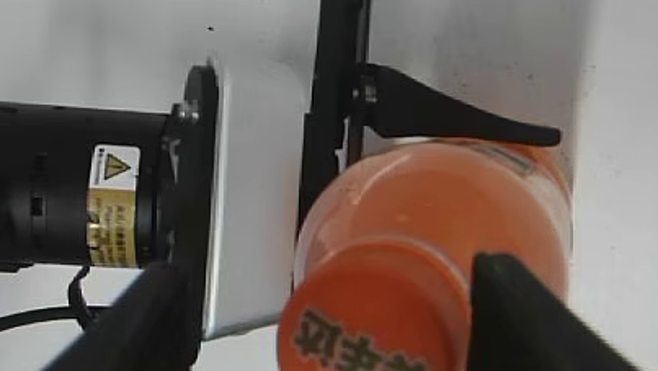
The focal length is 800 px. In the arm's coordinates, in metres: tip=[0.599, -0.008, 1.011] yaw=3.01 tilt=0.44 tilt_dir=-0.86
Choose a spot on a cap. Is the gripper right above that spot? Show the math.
Cap: pixel (373, 340)
Going straight down, the gripper lands at: (332, 316)
Offset right in the image ≈ 0.006 m
Offset up in the image ≈ -0.003 m
Image right, in the arm's axes = (cos(yaw), sin(yaw)) = (cos(3.01), sin(3.01)) = (-0.991, 0.131)
Image up, in the arm's axes = (-sin(yaw), cos(yaw)) = (-0.131, -0.991)
Move = offset right · image right + offset up · image up = 0.006 · (-0.991, 0.131) + (-0.003) · (-0.131, -0.991) = (-0.006, 0.004) m
New position = tip + move = (0.599, -0.008) + (-0.006, 0.004) = (0.593, -0.004) m
Length of the move = √((-0.006)² + 0.004²) = 0.007 m
Lined up (within 0.02 m)? 0.007 < 0.02, so yes
